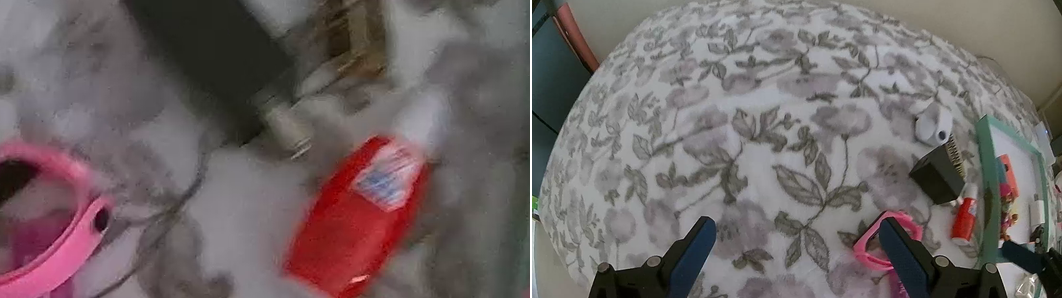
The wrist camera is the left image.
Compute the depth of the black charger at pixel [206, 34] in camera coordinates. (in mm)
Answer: Approx. 164 millimeters.
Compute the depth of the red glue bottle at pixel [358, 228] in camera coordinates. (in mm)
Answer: Approx. 163 millimeters.
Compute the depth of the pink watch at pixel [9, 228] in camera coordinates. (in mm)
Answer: Approx. 195 millimeters.
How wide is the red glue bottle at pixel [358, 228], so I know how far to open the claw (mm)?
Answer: Approx. 28 millimeters.
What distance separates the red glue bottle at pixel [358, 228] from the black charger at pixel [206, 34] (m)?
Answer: Approx. 0.070 meters.
